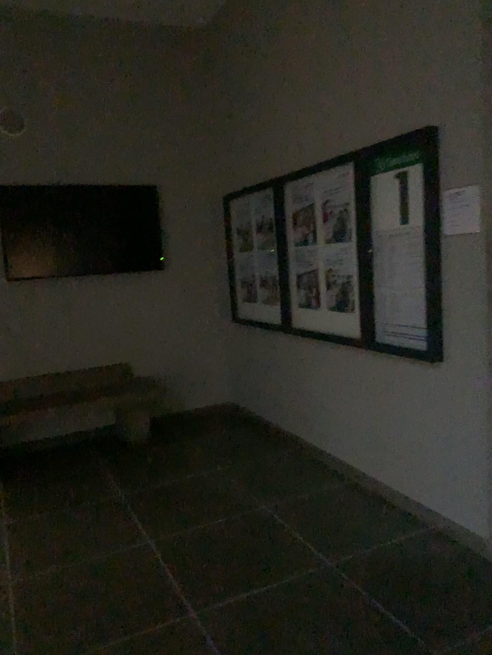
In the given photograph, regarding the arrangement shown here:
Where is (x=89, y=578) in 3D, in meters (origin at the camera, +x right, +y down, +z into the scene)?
(-0.73, 1.22, 2.57)

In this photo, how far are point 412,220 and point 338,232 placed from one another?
0.66m

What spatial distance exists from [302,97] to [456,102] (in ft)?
4.39

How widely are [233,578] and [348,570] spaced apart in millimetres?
528

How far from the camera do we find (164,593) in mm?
2404

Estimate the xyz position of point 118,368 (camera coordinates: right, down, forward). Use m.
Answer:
(-1.10, 0.42, 4.72)

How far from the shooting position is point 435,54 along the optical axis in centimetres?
250

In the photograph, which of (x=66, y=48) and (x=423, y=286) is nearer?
(x=423, y=286)

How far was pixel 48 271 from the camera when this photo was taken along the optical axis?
14.4 feet

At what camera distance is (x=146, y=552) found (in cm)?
275

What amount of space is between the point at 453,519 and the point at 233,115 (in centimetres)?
347

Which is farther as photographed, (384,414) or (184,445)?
(184,445)

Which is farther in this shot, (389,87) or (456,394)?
(389,87)

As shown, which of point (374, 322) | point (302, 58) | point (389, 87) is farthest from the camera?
point (302, 58)

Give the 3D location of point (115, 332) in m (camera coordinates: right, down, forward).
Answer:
(-1.12, 0.11, 4.72)

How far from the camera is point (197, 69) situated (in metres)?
4.82

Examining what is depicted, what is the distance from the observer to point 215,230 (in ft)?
16.2

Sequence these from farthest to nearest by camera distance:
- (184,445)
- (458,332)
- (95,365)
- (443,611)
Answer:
(95,365), (184,445), (458,332), (443,611)

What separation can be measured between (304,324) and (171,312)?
154 cm

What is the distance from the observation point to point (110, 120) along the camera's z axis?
4.54 m

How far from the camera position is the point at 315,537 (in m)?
2.79

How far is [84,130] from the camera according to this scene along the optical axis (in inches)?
175

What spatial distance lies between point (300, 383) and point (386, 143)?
1.85m
